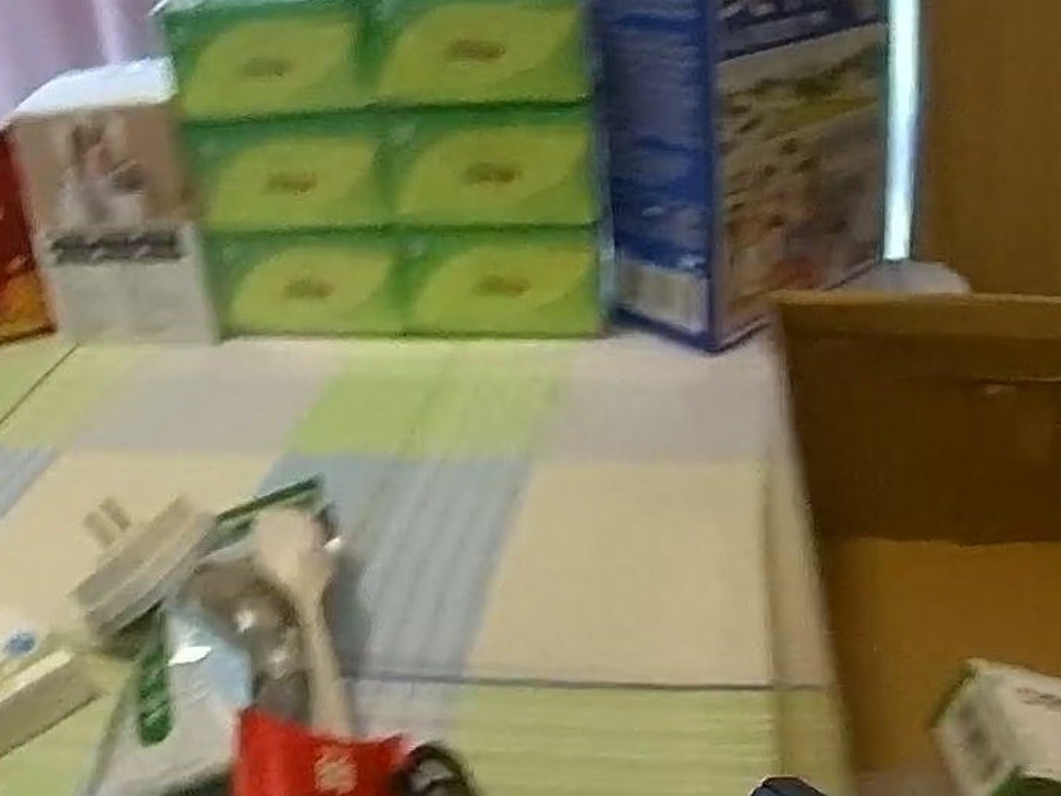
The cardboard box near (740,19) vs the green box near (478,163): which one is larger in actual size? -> the cardboard box
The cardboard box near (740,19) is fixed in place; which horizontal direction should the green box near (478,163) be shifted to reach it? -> right
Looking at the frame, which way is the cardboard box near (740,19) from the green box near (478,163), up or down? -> up
